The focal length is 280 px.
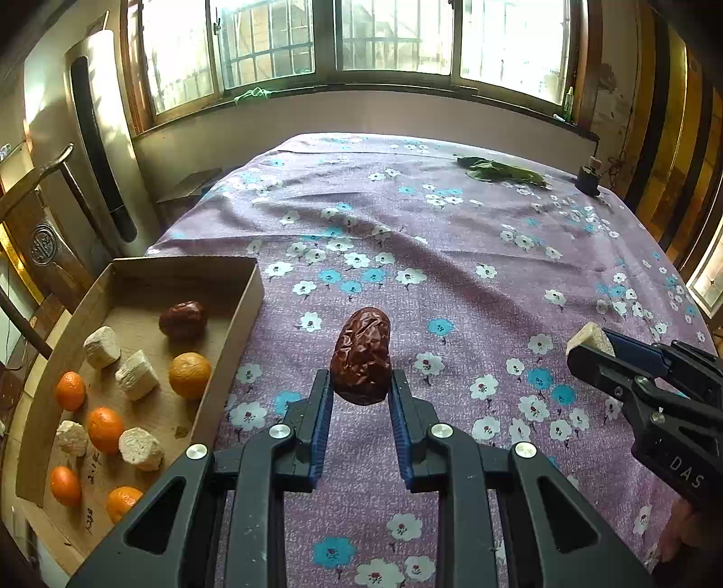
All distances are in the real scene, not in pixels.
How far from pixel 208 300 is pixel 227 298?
2.0 centimetres

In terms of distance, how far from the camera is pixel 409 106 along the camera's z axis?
3.305 feet

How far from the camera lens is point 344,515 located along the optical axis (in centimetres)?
12.7

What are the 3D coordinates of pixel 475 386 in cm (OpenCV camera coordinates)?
(8.2, 5.9, 18.2)

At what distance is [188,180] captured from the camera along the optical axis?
129.1cm

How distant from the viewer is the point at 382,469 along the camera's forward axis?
0.483 feet

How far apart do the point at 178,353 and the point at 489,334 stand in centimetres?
25.8

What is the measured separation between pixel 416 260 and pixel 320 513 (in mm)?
230

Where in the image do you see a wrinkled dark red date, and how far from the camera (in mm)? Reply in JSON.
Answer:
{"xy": [362, 355], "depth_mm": 109}

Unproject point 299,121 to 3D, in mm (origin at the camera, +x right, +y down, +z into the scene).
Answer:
(-300, -901, 1124)

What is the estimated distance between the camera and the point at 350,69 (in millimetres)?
1012

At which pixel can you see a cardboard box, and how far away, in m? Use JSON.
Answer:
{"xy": [135, 281], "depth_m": 0.235}

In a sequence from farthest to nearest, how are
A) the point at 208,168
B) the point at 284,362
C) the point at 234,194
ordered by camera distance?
the point at 208,168
the point at 234,194
the point at 284,362

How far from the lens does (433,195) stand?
1.248 ft

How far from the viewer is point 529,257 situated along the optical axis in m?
0.281

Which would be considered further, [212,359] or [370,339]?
[212,359]

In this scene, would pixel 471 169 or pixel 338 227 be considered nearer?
pixel 338 227

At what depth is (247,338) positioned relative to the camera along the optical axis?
216 millimetres

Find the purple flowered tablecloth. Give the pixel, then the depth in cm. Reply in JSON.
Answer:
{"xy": [452, 271], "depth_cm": 25.0}

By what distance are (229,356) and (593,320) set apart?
342 millimetres
